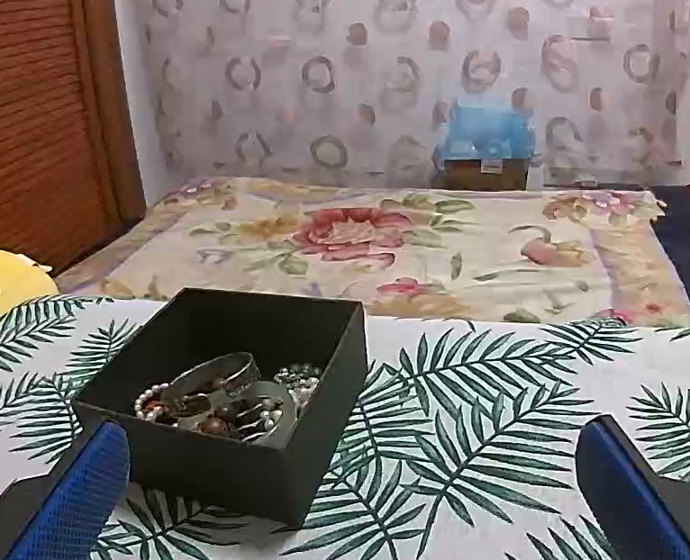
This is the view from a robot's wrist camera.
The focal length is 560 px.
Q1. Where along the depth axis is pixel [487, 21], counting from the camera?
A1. Approximately 1892 millimetres.

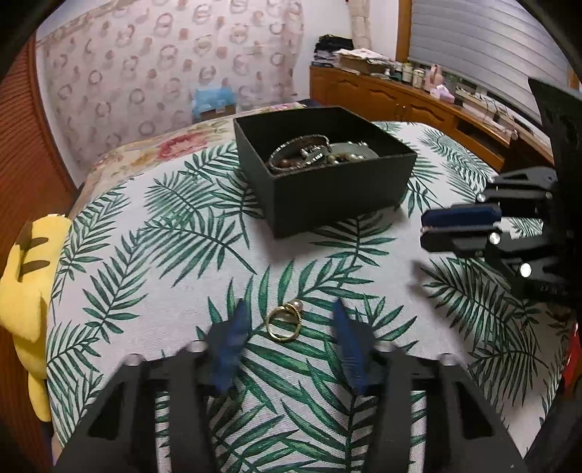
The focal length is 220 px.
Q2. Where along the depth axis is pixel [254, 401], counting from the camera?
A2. Approximately 99 millimetres.

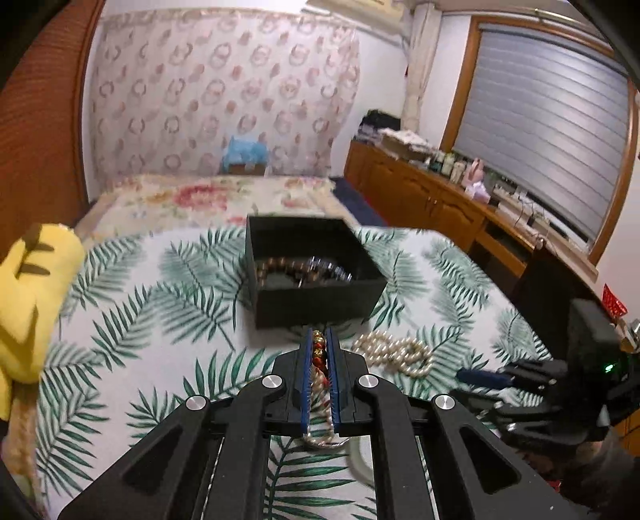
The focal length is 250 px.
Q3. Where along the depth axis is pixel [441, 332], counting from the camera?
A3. Approximately 276 millimetres.

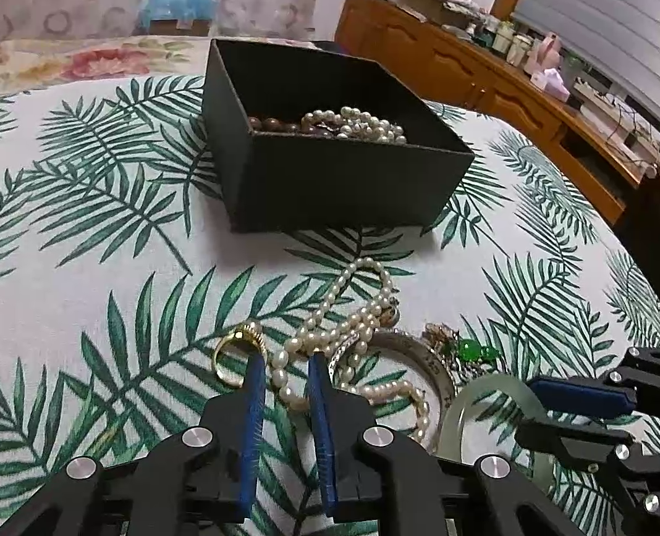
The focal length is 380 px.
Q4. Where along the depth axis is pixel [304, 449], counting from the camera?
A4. Approximately 124 millimetres.

